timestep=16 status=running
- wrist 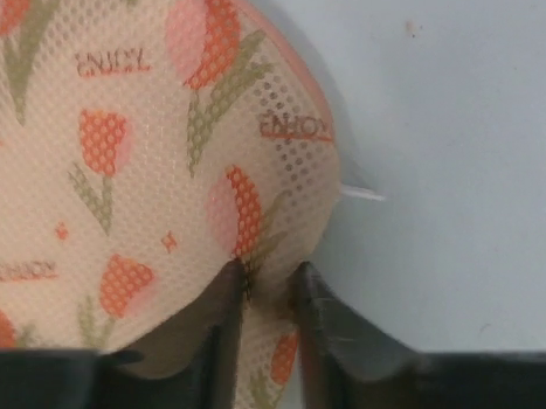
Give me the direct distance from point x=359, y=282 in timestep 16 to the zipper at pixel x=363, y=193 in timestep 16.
Close to 32 millimeters.
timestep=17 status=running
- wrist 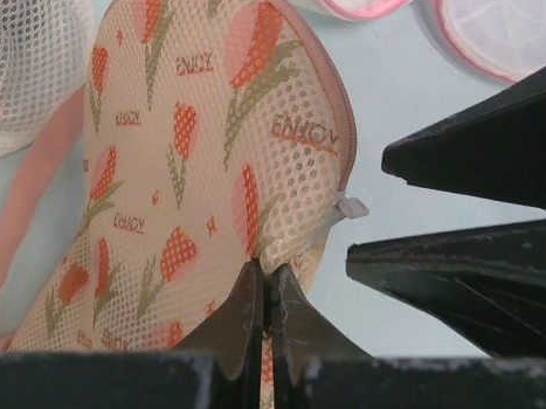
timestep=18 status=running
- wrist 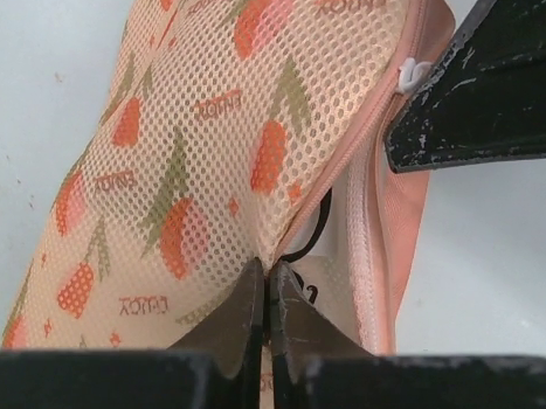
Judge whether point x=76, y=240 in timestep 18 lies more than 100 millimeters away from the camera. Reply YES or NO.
YES
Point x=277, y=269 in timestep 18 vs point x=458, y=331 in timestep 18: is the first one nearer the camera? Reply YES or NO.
YES
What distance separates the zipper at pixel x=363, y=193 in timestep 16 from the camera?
It's 161 millimeters away.
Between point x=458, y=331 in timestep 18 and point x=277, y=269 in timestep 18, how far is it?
That's roughly 140 millimeters.
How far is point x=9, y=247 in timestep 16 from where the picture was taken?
Estimated at 156 millimeters.
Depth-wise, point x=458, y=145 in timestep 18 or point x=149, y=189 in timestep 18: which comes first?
It's point x=458, y=145 in timestep 18.
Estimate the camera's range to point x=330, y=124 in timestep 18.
Point x=330, y=124 in timestep 18 sits about 132 millimeters away.
